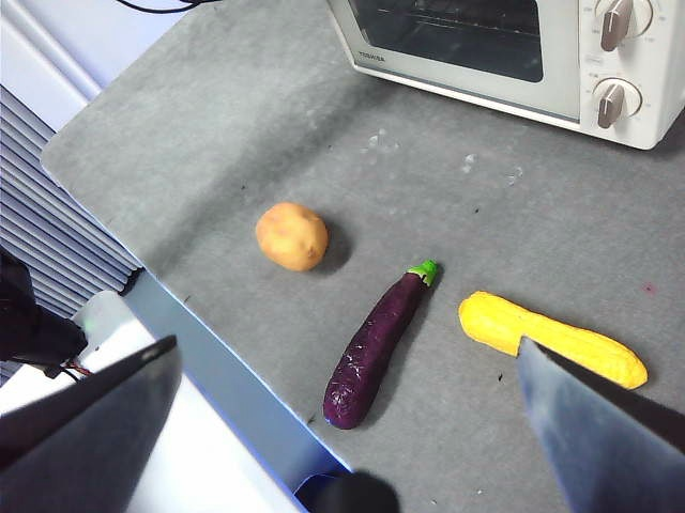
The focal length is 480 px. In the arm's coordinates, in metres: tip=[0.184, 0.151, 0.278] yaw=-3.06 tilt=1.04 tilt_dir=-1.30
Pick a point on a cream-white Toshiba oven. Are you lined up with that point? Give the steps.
Cream-white Toshiba oven: at (503, 48)
Where the gripper would land if lowered vertically: (463, 510)
Error right in the image ≈ 0.093 m
Error up in the image ≈ 0.339 m
Image right, in the arm's axes = (cos(yaw), sin(yaw)) = (cos(-3.06), sin(-3.06)) = (-0.997, -0.082)
Image up, in the arm's axes = (-sin(yaw), cos(yaw)) = (0.082, -0.997)
Move = error right × image right + error up × image up = 0.093 × (-0.997, -0.082) + 0.339 × (0.082, -0.997) = (-0.065, -0.346) m
New position = tip + move = (0.184, 0.151) + (-0.065, -0.346) = (0.119, -0.195) m
Length of the move = √((-0.065)² + (-0.346)²) = 0.352 m
Lined up (within 0.02 m)? 0.352 ≥ 0.02, so no
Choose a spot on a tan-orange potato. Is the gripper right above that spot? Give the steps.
Tan-orange potato: at (291, 236)
Where the gripper would land if lowered vertically: (463, 510)
Error right in the image ≈ -0.123 m
Error up in the image ≈ 0.226 m
Image right, in the arm's axes = (cos(yaw), sin(yaw)) = (cos(-3.06), sin(-3.06)) = (-0.997, -0.082)
Image up, in the arm's axes = (-sin(yaw), cos(yaw)) = (0.082, -0.997)
Move = error right × image right + error up × image up = -0.123 × (-0.997, -0.082) + 0.226 × (0.082, -0.997) = (0.141, -0.215) m
New position = tip + move = (0.184, 0.151) + (0.141, -0.215) = (0.325, -0.064) m
Length of the move = √(0.141² + (-0.215)²) = 0.257 m
Lined up (within 0.02 m)? 0.257 ≥ 0.02, so no
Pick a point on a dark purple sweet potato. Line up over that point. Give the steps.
Dark purple sweet potato: at (377, 346)
Where the gripper would land if lowered vertically: (463, 510)
Error right in the image ≈ -0.049 m
Error up in the image ≈ 0.114 m
Image right, in the arm's axes = (cos(yaw), sin(yaw)) = (cos(-3.06), sin(-3.06)) = (-0.997, -0.082)
Image up, in the arm's axes = (-sin(yaw), cos(yaw)) = (0.082, -0.997)
Move = error right × image right + error up × image up = -0.049 × (-0.997, -0.082) + 0.114 × (0.082, -0.997) = (0.058, -0.110) m
New position = tip + move = (0.184, 0.151) + (0.058, -0.110) = (0.242, 0.041) m
Length of the move = √(0.058² + (-0.110)²) = 0.124 m
Already lined up (within 0.02 m)? 0.124 ≥ 0.02, so no
